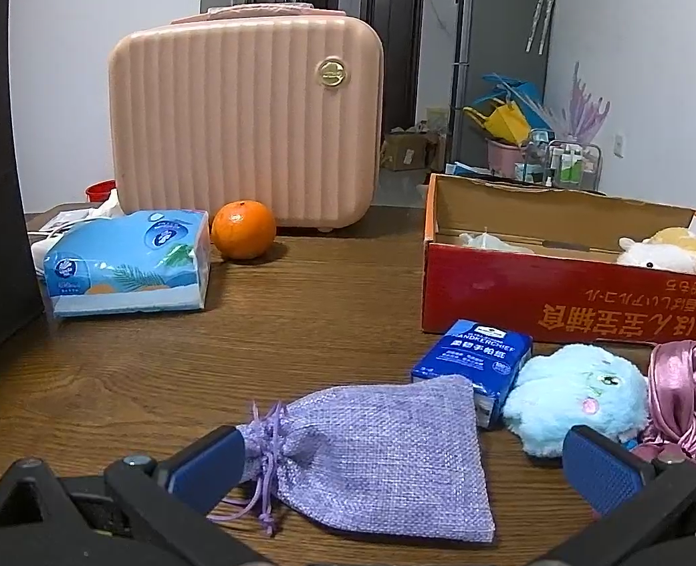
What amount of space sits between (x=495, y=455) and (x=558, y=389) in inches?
1.94

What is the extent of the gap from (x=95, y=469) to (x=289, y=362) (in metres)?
0.15

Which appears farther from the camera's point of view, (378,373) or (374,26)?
(374,26)

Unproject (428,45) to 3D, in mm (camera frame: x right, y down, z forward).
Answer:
(700, -2241, 4287)

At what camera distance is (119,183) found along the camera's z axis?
52.9cm

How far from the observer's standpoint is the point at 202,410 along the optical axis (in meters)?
0.28

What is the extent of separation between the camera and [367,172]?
52.2 cm

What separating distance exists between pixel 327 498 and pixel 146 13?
2886 mm

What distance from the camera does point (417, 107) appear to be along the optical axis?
4.57 metres

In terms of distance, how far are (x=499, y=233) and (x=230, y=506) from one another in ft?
1.42

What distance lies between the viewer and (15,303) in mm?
348

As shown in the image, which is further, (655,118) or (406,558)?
(655,118)

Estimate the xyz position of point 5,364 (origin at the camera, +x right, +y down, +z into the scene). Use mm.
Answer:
(-264, 57, 313)

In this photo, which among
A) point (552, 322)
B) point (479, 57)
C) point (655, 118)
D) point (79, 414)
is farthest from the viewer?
point (479, 57)

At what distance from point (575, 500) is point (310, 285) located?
286mm

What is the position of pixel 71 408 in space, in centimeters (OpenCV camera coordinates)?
(-17.8, 7.6, 27.6)

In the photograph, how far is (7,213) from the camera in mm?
330

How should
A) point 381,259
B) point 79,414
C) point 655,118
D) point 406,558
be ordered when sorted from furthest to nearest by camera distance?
point 655,118
point 381,259
point 79,414
point 406,558

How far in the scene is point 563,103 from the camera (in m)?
2.39

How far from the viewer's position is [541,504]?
0.702 ft

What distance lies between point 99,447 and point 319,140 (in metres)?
0.36

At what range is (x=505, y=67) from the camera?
2724mm

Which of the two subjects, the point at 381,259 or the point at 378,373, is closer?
the point at 378,373
